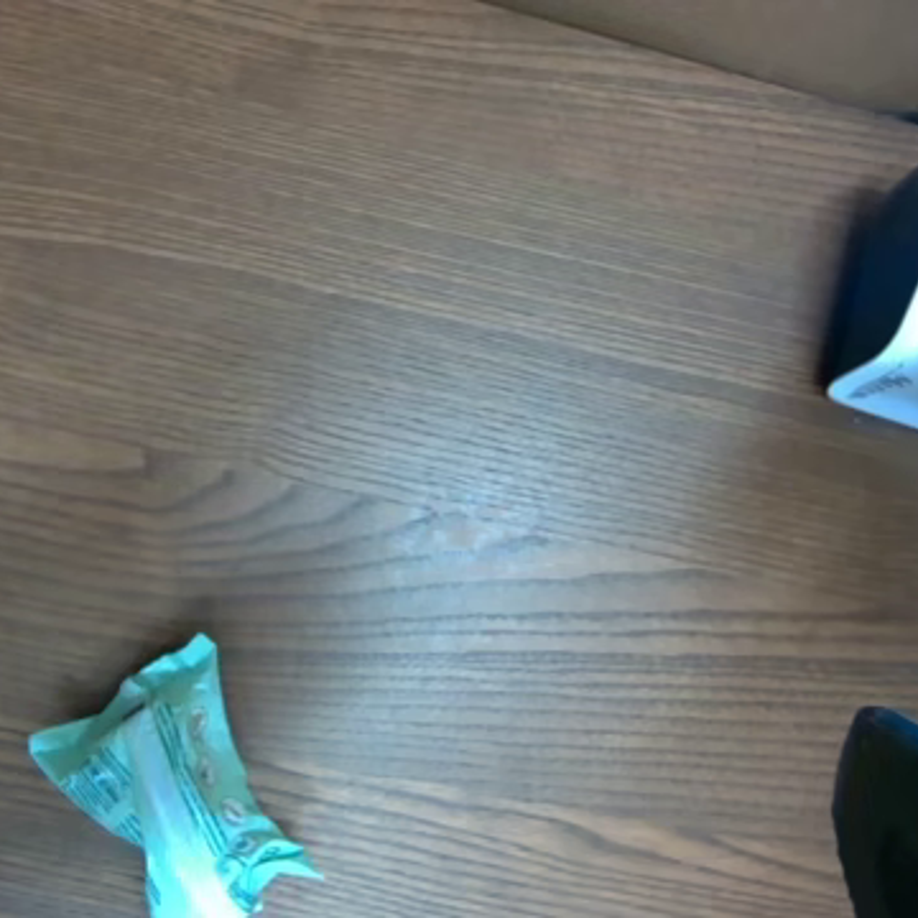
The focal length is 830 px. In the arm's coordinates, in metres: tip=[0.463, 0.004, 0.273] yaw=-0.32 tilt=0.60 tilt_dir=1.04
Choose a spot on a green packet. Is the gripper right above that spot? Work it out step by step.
Green packet: pixel (144, 763)
Where the gripper would land: (293, 615)
Offset right in the picture ≈ -0.056 m
Offset up in the picture ≈ -0.053 m
Picture right, in the arm's axes = (cos(yaw), sin(yaw)) = (cos(-0.32), sin(-0.32)) = (0.949, -0.315)
Picture up, in the arm's axes = (-sin(yaw), cos(yaw)) = (0.315, 0.949)
Move = offset right · picture right + offset up · picture up = -0.056 · (0.949, -0.315) + (-0.053) · (0.315, 0.949) = (-0.070, -0.033) m
Target = tip + move = (0.463, 0.004) + (-0.070, -0.033) = (0.393, -0.029) m
Distance to move = √((-0.070)² + (-0.033)²) = 0.077 m
Lined up (within 0.02 m)? 0.077 ≥ 0.02, so no
